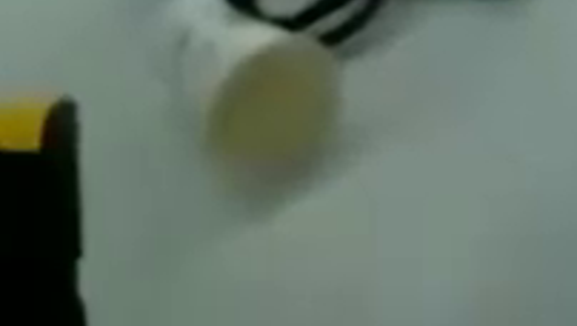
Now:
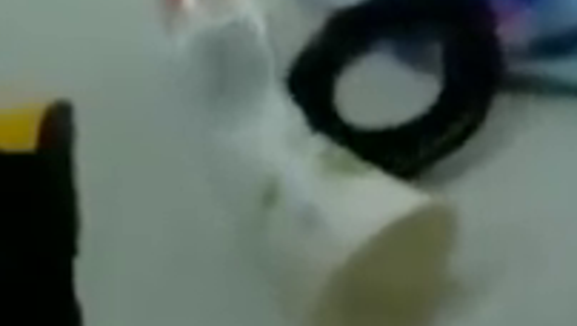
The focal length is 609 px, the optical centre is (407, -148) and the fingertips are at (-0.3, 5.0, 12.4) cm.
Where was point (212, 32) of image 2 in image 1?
out of view
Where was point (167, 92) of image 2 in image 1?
[122, 14]
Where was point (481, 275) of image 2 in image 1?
[365, 135]
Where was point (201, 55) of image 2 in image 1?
out of view
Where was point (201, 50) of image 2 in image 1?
out of view
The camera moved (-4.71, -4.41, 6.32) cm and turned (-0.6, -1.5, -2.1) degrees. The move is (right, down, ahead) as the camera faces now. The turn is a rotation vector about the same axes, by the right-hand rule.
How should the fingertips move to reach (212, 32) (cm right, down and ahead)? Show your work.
Same point in image 1: out of view, so can't triangulate
Depth by eye ≈ 28.2 cm
Right of the camera ≈ -9.7 cm
Down from the camera ≈ 9.0 cm
From the fingertips = (right, down, depth) - fingertips = (-9.7, 9.0, 28.2) - (-0.3, 5.0, 12.4) = (-9.4, 4.0, 15.8) cm
Between the fingers? no
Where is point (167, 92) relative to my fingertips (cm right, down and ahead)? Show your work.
Same point in image 1: (122, 14)
Lens distortion: too large to triangulate
Depth by eye ≈ 30.1 cm
Right of the camera ≈ -13.4 cm
Down from the camera ≈ 13.4 cm
From the fingertips = (right, down, depth) - fingertips = (-13.4, 13.4, 30.1) - (-0.3, 5.0, 12.4) = (-13.1, 8.4, 17.7) cm
Between the fingers? no
